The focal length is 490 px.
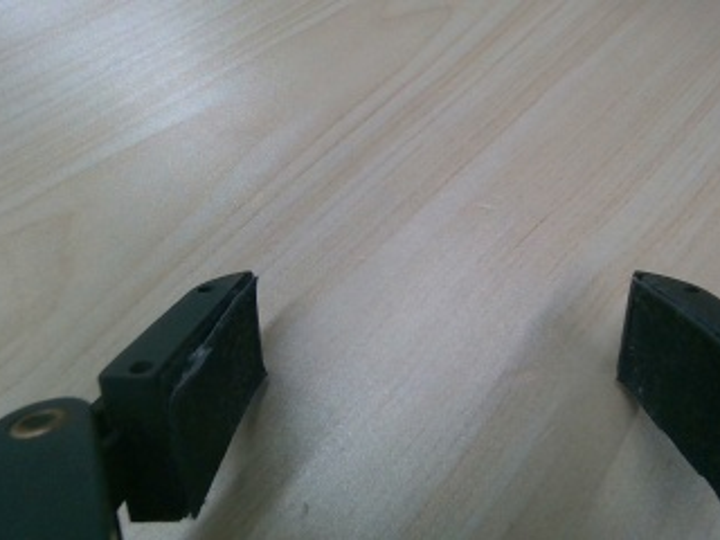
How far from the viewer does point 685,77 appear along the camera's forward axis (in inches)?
5.70

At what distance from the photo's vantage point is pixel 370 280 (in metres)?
0.118

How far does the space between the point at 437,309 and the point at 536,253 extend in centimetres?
3.0

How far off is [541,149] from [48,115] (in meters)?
0.145

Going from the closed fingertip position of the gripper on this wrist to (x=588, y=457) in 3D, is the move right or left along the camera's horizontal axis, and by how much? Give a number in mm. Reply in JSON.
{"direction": "right", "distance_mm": 29}

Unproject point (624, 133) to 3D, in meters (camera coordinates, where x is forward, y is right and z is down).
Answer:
(0.136, 0.077, -0.039)

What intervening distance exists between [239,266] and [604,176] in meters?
0.100

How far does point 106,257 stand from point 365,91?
0.086m

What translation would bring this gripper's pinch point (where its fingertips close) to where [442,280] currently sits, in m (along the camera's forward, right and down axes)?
(0.005, 0.002, -0.005)

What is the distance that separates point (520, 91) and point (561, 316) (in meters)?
0.074

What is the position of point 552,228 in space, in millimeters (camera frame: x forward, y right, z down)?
(122, 50, -11)

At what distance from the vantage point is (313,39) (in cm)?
16.2

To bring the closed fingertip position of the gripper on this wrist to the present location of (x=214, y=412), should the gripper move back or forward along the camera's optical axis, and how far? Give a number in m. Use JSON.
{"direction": "back", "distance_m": 0.037}

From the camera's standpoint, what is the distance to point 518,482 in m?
0.095

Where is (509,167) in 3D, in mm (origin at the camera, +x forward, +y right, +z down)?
(132, 41, -28)

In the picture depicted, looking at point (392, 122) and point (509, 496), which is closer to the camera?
point (509, 496)

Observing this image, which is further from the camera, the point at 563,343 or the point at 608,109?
the point at 608,109

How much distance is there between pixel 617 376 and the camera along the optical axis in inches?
4.06

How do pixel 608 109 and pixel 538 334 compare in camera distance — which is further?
pixel 608 109

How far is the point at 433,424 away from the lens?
0.333 feet

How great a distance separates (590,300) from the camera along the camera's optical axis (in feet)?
0.368

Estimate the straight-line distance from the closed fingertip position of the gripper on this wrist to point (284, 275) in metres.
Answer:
0.037

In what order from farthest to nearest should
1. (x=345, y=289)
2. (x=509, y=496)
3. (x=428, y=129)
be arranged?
(x=428, y=129), (x=345, y=289), (x=509, y=496)

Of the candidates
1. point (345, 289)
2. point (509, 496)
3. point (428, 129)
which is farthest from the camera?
point (428, 129)

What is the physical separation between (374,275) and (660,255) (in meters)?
0.072

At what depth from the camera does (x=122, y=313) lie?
0.118m

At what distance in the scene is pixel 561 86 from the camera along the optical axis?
146mm
